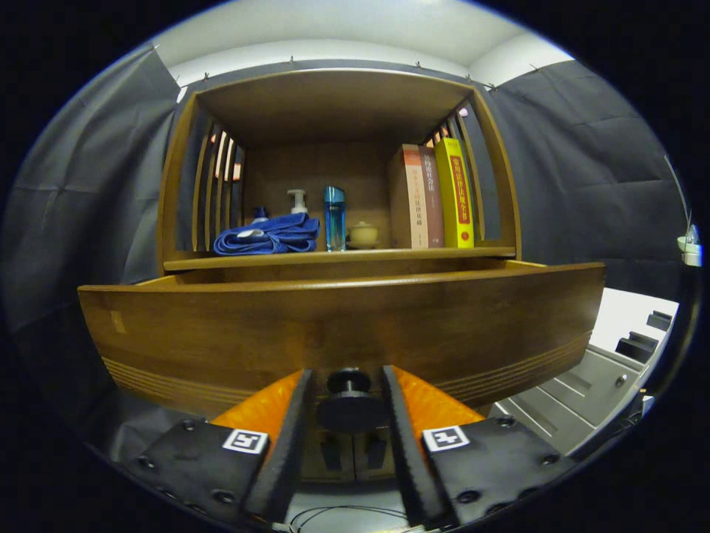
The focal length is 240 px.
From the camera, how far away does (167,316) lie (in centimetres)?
13.7

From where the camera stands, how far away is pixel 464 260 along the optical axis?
0.359 m

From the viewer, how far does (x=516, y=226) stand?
33.4 centimetres

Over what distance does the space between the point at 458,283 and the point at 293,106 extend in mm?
570

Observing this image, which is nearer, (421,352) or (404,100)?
(421,352)

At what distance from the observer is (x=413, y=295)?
14.9 cm

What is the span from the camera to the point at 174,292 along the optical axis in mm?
135

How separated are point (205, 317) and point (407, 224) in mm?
480

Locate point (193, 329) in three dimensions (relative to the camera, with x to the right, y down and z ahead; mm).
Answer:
(-115, 50, 139)

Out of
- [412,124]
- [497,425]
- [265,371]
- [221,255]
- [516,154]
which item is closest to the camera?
[497,425]

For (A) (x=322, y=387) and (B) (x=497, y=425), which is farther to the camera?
(A) (x=322, y=387)

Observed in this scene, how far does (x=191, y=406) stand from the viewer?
14.6 cm

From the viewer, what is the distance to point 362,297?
0.146 meters

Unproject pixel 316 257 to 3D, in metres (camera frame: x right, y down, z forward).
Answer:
(-0.050, -0.014, 0.314)

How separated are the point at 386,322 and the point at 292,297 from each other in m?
0.061

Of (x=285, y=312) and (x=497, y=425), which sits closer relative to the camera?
(x=497, y=425)

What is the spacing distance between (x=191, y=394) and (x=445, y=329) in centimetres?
21.8

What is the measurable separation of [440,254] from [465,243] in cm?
17.8

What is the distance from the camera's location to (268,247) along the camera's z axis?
0.413m

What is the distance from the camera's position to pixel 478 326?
0.156 meters

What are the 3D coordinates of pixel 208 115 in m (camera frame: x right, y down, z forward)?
(-0.340, -0.421, 0.380)

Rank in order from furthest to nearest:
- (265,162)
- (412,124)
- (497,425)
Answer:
(265,162), (412,124), (497,425)
